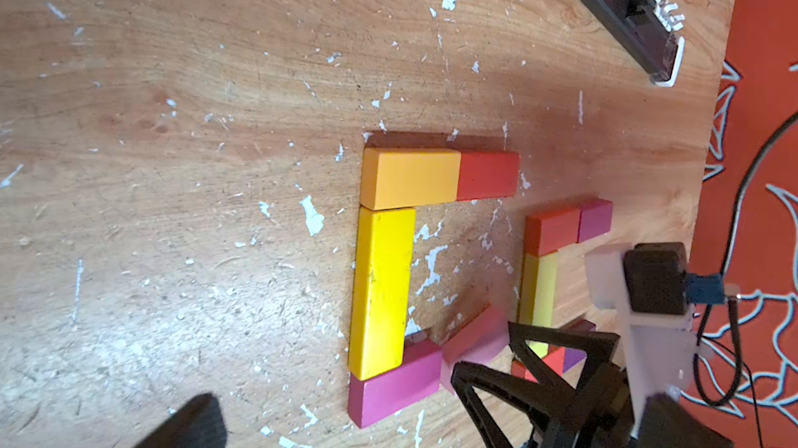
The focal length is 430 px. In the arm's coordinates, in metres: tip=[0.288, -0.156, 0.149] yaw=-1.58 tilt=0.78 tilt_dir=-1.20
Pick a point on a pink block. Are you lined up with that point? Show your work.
Pink block: at (378, 396)
Spot straight below the gripper: (229, 249)
Offset right in the picture ≈ 0.070 m
Offset up in the picture ≈ -0.099 m
Picture right, in the arm's axes = (cos(yaw), sin(yaw)) = (cos(-1.58), sin(-1.58)) = (-0.009, -1.000)
Picture up, in the arm's axes = (-sin(yaw), cos(yaw)) = (1.000, -0.009)
Move = offset right · picture right + offset up · picture up = 0.070 · (-0.009, -1.000) + (-0.099) · (1.000, -0.009) = (-0.100, -0.069) m
Goal = tip + move = (0.288, -0.156) + (-0.100, -0.069) = (0.188, -0.225) m
Length of the move = √((-0.100)² + (-0.069)²) = 0.121 m
Lined up (within 0.02 m)? 0.121 ≥ 0.02, so no
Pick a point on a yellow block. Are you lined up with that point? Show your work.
Yellow block: at (386, 229)
Spot straight below the gripper: (229, 249)
Offset right in the picture ≈ 0.076 m
Offset up in the picture ≈ -0.005 m (measured in the arm's xy plane; from this camera angle, the point appears above the landing spot)
Picture right, in the arm's axes = (cos(yaw), sin(yaw)) = (cos(-1.58), sin(-1.58)) = (-0.009, -1.000)
Picture up, in the arm's axes = (-sin(yaw), cos(yaw)) = (1.000, -0.009)
Move = offset right · picture right + offset up · picture up = 0.076 · (-0.009, -1.000) + (-0.005) · (1.000, -0.009) = (-0.006, -0.076) m
Goal = tip + move = (0.288, -0.156) + (-0.006, -0.076) = (0.282, -0.232) m
Length of the move = √((-0.006)² + (-0.076)²) = 0.076 m
Lined up (within 0.02 m)? 0.076 ≥ 0.02, so no
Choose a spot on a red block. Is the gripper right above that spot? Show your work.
Red block: at (488, 168)
Spot straight below the gripper: (229, 249)
Offset right in the picture ≈ 0.157 m
Offset up in the picture ≈ 0.016 m
Picture right, in the arm's axes = (cos(yaw), sin(yaw)) = (cos(-1.58), sin(-1.58)) = (-0.009, -1.000)
Picture up, in the arm's axes = (-sin(yaw), cos(yaw)) = (1.000, -0.009)
Move = offset right · picture right + offset up · picture up = 0.157 · (-0.009, -1.000) + 0.016 · (1.000, -0.009) = (0.015, -0.157) m
Goal = tip + move = (0.288, -0.156) + (0.015, -0.157) = (0.303, -0.313) m
Length of the move = √(0.015² + (-0.157)²) = 0.158 m
Lined up (within 0.02 m)? 0.158 ≥ 0.02, so no
